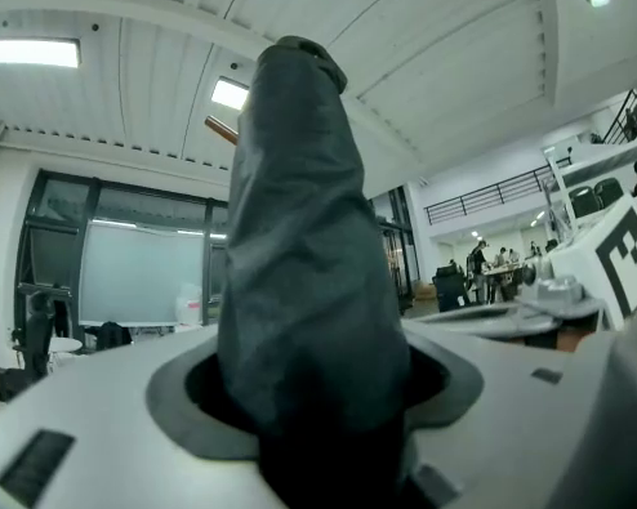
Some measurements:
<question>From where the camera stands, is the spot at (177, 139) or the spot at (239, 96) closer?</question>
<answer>spot at (239, 96)</answer>
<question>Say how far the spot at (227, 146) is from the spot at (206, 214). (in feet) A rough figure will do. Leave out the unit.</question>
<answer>3</answer>
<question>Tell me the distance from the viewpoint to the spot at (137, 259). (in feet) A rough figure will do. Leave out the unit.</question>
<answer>6</answer>
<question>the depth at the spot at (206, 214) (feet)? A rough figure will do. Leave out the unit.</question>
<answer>8</answer>
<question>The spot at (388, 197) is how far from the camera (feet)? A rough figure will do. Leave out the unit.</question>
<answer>21</answer>
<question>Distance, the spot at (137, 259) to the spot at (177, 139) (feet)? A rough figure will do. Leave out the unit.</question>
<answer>5</answer>
